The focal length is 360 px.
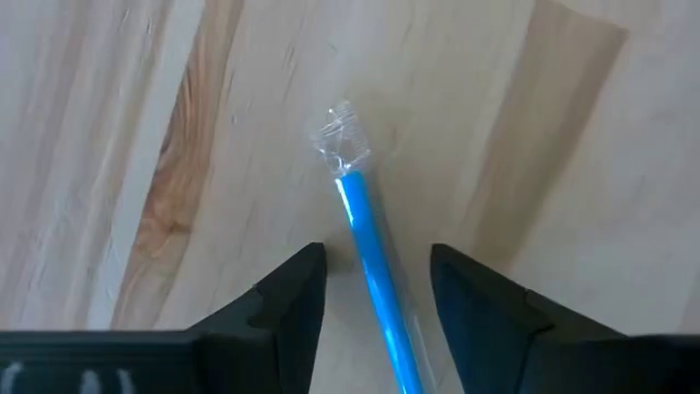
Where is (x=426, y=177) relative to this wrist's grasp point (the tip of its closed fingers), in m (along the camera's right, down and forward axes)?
(0.013, -0.026, 0.001)

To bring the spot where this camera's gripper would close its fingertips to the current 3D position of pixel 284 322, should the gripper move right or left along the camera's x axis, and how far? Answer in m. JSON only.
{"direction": "left", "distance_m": 0.022}

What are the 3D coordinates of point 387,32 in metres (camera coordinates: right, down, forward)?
(0.010, -0.050, 0.105)

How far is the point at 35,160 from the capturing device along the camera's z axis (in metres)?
0.104

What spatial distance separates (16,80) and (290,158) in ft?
0.266

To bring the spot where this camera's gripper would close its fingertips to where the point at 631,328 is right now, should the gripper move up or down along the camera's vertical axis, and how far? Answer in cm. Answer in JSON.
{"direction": "down", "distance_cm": 2.5}

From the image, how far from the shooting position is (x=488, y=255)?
11.4cm

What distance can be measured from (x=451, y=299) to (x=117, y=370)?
0.074 meters

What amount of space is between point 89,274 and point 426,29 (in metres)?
0.127

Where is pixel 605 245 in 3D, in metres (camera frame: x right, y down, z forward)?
(0.083, 0.015, 0.116)

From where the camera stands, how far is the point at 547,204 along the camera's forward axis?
113 mm

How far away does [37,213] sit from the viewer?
4.14 inches

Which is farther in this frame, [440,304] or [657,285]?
[657,285]

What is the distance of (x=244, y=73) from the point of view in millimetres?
104

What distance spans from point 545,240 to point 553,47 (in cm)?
6.0

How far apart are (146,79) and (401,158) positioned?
0.260 feet

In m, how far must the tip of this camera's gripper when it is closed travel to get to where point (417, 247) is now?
0.011

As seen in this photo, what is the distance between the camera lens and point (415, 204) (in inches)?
4.37

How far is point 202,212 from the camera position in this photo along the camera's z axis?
0.354ft

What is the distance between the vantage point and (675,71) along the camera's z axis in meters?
0.111

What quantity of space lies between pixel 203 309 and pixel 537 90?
125mm

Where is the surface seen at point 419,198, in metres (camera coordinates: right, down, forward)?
(0.021, 0.000, 0.111)

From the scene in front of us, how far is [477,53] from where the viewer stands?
0.352 ft
